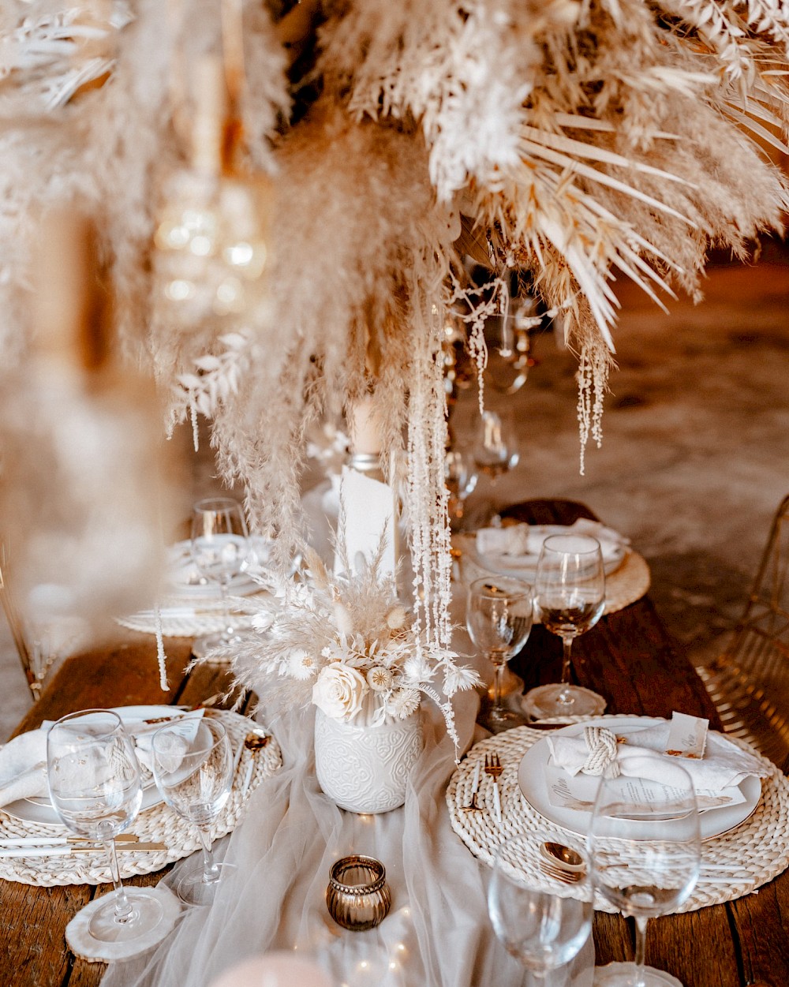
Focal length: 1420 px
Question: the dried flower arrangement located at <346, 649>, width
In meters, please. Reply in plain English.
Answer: Just about 0.25 m.

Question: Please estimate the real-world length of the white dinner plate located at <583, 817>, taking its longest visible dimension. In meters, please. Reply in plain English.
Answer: Best guess, 0.26 m.

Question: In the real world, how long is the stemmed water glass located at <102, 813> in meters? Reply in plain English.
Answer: It's 0.23 m long.

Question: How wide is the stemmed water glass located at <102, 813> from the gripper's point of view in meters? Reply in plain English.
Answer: It's about 0.08 m across.

